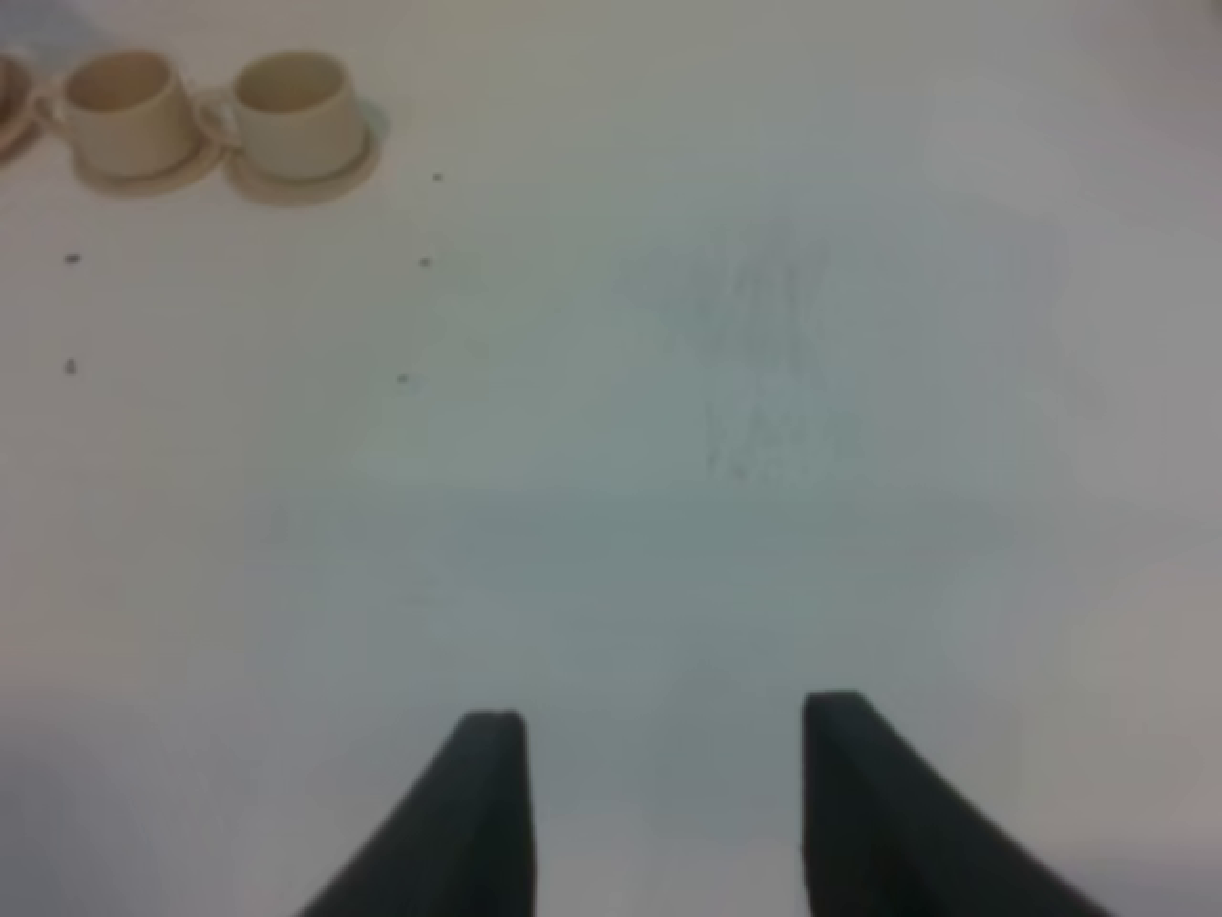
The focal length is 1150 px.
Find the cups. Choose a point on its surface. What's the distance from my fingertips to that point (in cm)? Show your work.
Where the fingertips would meet: pixel (651, 761), depth: about 12.0 cm
Cups: pixel (130, 109), depth: about 49.3 cm
Ahead = object depth - fingertip depth = 49.3 - 12.0 = 37.3 cm
Right of the fingertips: about -20.7 cm
Down from the fingertips: about -18.2 cm
Total distance = sqrt(ahead^2 + right^2 + down^2) = sqrt(37.3^2 + (-20.7)^2 + (-18.2)^2) = 46.4 cm
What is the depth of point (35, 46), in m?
0.600
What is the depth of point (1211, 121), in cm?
52.6
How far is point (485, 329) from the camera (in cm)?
45.8
